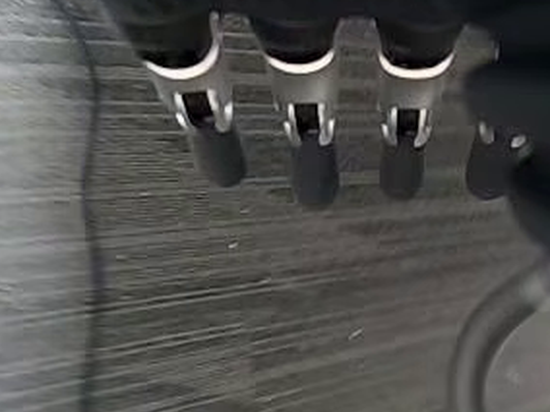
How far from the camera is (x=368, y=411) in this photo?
0.72 m

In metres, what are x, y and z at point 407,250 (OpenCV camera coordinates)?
(0.164, 0.054, 0.749)

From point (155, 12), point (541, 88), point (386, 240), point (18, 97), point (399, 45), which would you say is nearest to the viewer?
point (541, 88)

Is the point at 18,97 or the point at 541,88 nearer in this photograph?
the point at 541,88

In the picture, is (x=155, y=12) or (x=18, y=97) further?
(x=18, y=97)

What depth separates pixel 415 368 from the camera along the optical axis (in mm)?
749

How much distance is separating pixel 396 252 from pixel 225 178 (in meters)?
0.59

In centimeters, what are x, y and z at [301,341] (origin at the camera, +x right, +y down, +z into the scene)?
(2.7, 15.6, 69.1)

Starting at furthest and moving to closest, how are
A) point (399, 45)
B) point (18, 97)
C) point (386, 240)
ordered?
point (386, 240)
point (18, 97)
point (399, 45)

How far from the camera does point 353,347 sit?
2.351 ft

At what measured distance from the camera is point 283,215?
2.260ft

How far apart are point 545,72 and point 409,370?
729mm

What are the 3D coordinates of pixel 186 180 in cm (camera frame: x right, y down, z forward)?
(-8.4, -2.1, 65.1)

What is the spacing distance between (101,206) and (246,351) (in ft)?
0.67

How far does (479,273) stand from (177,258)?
401mm

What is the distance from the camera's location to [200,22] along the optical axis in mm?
105

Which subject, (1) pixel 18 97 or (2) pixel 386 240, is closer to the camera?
(1) pixel 18 97

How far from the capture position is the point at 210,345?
2.142 ft

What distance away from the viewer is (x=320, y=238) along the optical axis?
70.4 centimetres

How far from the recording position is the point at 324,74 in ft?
0.48

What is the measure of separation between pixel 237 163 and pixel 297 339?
541mm

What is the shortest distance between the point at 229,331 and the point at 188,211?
132 millimetres

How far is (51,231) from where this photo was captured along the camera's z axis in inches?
23.79
